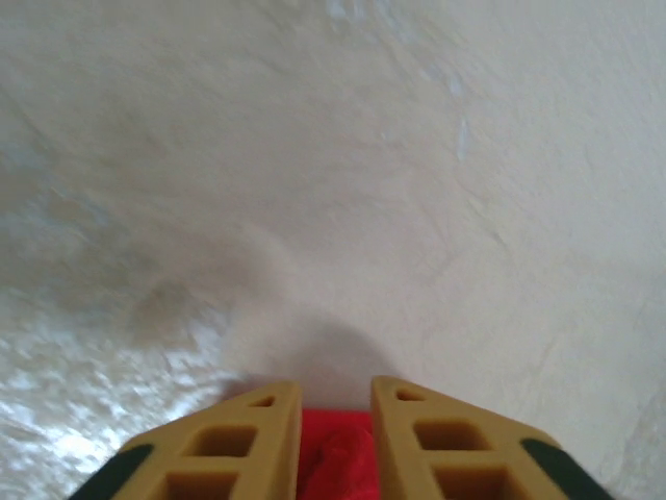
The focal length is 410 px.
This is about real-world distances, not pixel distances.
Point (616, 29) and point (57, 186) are 0.20 m apart.
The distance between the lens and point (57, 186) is 0.09 m.
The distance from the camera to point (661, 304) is 0.23 m.
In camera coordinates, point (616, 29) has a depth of 0.16 m.
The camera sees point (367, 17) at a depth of 0.11 m.
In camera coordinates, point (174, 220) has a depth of 0.10 m.
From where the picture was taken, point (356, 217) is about 0.12 m away.
